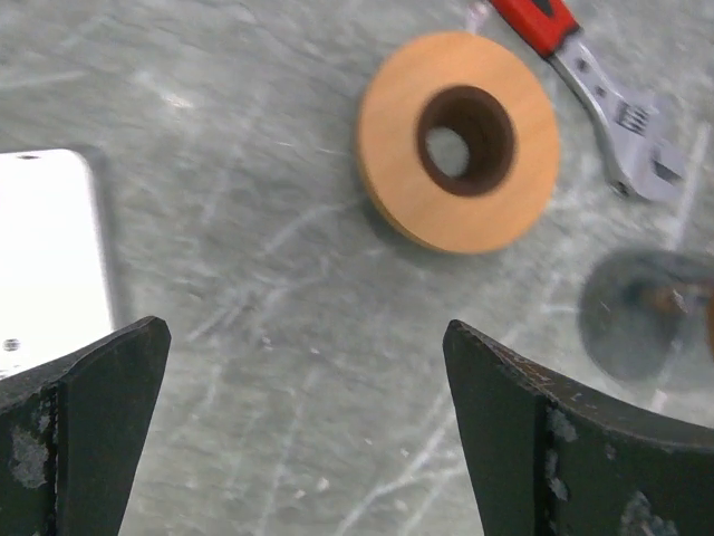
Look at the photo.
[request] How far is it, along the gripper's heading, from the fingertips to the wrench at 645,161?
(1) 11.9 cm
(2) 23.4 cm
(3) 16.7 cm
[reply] 3
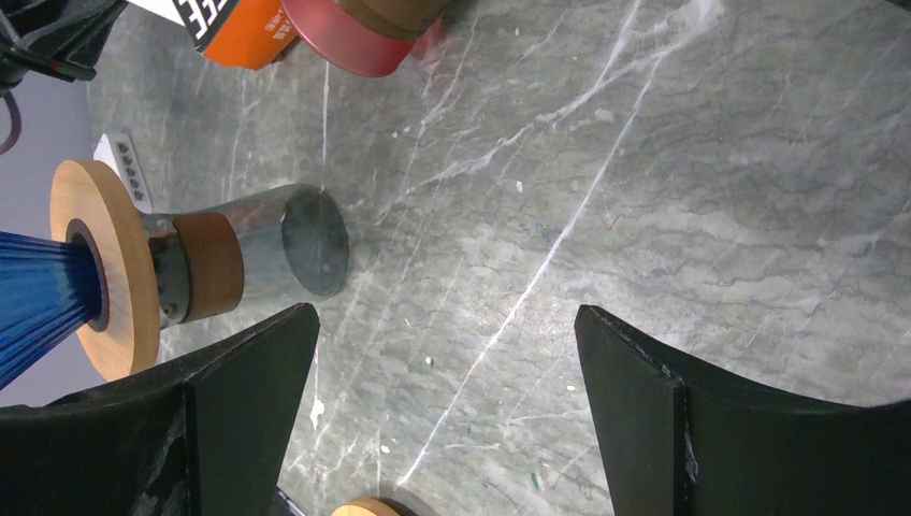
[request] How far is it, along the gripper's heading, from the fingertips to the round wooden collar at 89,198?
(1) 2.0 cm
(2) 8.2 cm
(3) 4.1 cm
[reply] 2
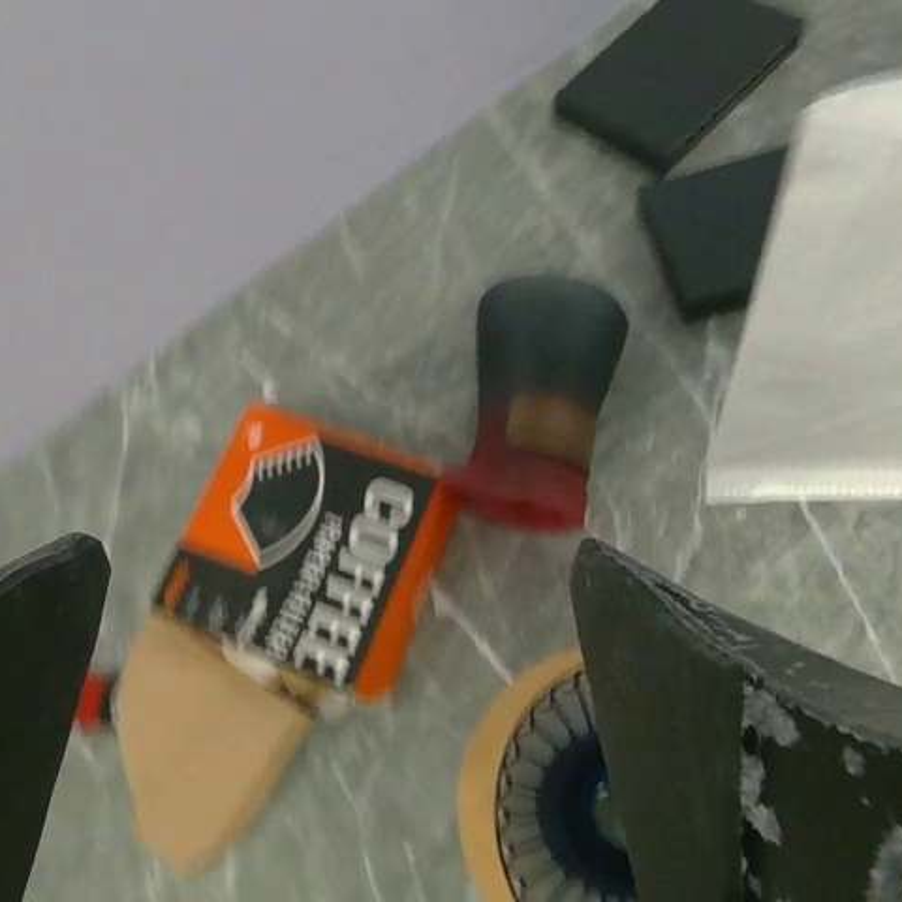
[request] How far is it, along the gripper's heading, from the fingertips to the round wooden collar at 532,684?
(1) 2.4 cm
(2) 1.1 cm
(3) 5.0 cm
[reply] 3
